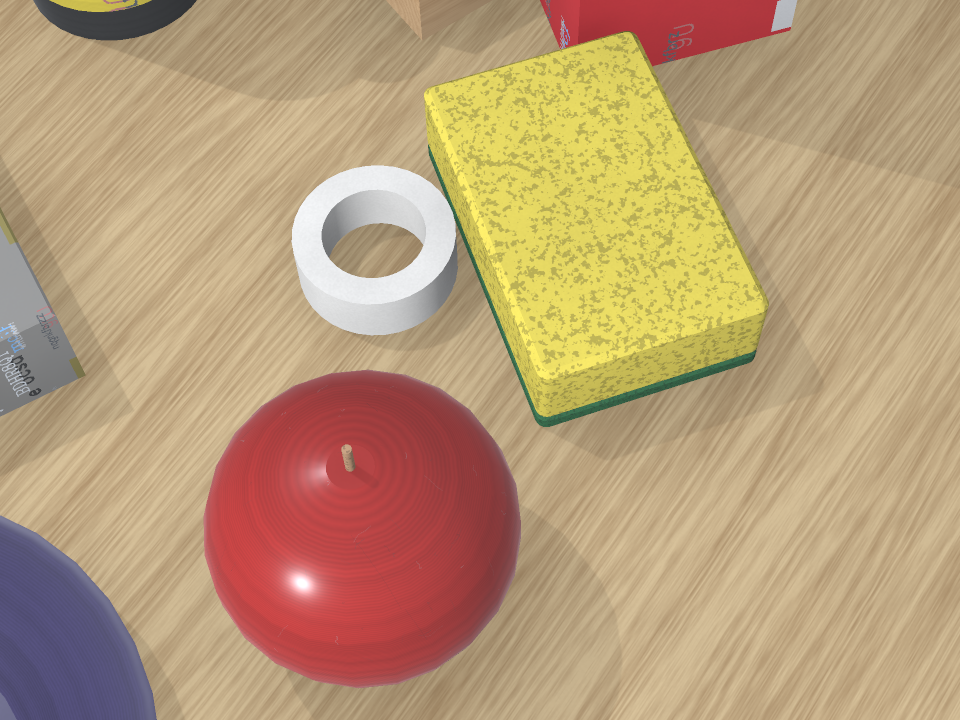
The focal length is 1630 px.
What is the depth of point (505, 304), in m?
0.477
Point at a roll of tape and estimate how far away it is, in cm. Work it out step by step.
Position in the image: (366, 206)
Opposite edges: (369, 166), (380, 334)
Size in pixels = sqrt((380 - 369)^2 + (334 - 166)^2) = 168 px
Physical size: about 5.4 cm
Depth = focal length * physical size / size in pixels = 1630 * 5.4 / 168 = 52.4 cm
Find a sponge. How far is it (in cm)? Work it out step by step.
Position in the image: (592, 228)
Opposite edges: (530, 58), (663, 389)
Size in pixels = sqrt((663 - 530)^2 + (389 - 58)^2) = 357 px
Physical size: about 11.2 cm
Depth = focal length * physical size / size in pixels = 1630 * 11.2 / 357 = 51.1 cm
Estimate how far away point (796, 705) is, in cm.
44.7
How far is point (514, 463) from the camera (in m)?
0.483
